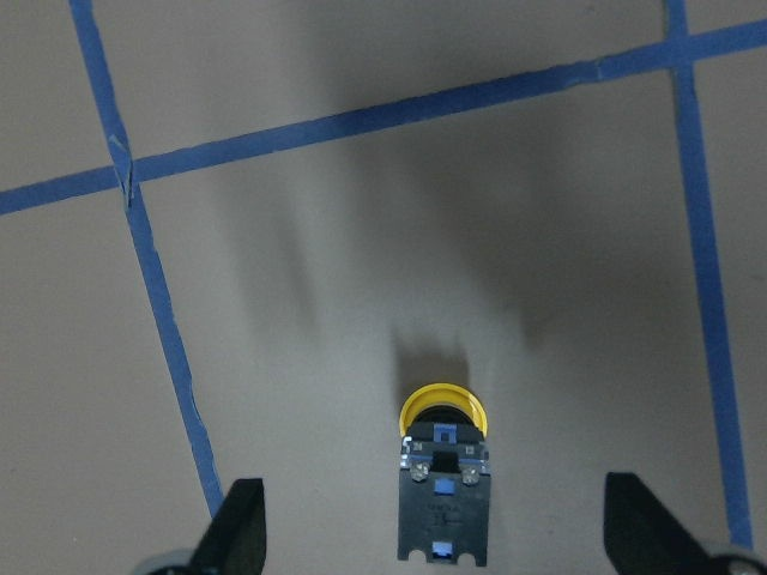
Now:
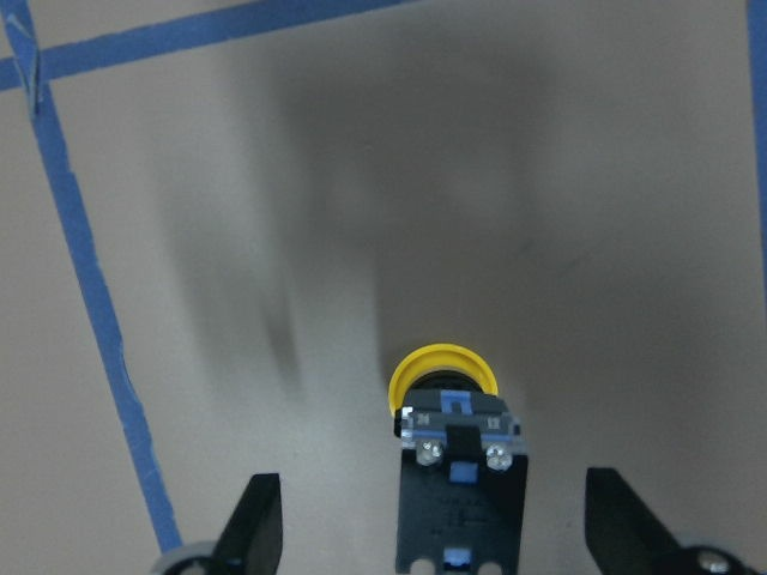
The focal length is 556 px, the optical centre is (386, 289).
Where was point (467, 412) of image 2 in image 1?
[453, 441]
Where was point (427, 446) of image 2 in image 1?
[419, 466]
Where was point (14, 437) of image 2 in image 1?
[107, 454]
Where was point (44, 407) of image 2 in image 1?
[131, 431]
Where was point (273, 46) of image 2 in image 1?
[309, 155]
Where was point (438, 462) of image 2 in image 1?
[426, 479]
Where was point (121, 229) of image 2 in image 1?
[192, 293]
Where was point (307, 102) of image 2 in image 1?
[334, 196]
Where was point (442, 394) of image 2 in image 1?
[435, 427]
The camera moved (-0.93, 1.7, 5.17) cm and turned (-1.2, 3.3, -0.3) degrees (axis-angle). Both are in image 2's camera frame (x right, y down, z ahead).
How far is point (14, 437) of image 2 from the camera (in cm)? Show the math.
In image 1: (107, 454)
Lens distortion: small
With the camera's turn undone = (107, 454) rotated by (1.2, -3.3, 0.3) degrees = (67, 445)
Shift in x = 67 - 14 = 53 px
Pixels from centre = 67 - 386 = -319 px
Depth = (focal length * move right - pixels from centre * move ahead) / shift = (556 * (-0.93) - (-319) * 5.17) / 53 = (-517.08 - (-1649.23)) / 53 = 1132.15 / 53 = 21.4 cm
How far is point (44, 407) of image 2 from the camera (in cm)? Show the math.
In image 1: (131, 431)
Lens distortion: small
With the camera's turn undone = (131, 431) rotated by (1.2, -3.3, 0.3) degrees = (92, 421)
Shift in x = 92 - 44 = 48 px
Pixels from centre = 92 - 386 = -294 px
Depth = (focal length * move right - pixels from centre * move ahead) / shift = (556 * (-0.93) - (-294) * 5.17) / 48 = (-517.08 - (-1519.98)) / 48 = 1002.9 / 48 = 20.9 cm
